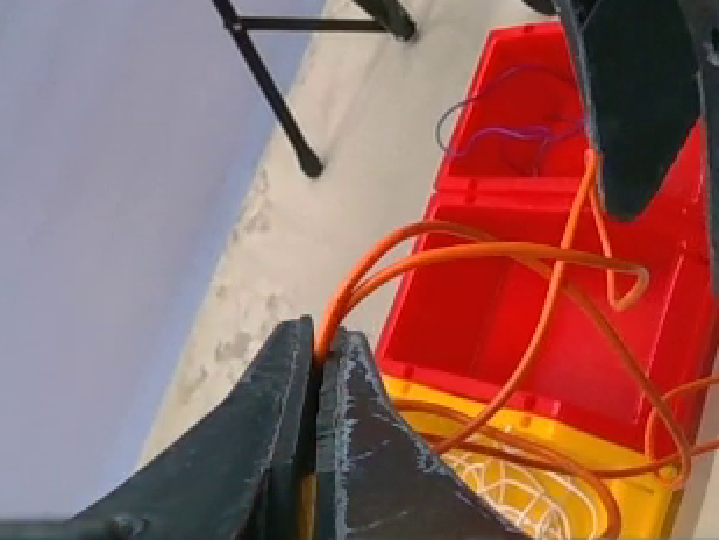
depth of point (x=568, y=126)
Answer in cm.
61.7 cm
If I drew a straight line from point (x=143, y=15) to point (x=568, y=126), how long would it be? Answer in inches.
17.3 in
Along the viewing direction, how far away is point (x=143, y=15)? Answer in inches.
33.2 in
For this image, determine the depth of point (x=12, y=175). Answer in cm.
78.3 cm
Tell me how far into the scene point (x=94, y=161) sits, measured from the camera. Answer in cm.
82.5 cm
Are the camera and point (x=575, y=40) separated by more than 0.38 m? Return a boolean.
false
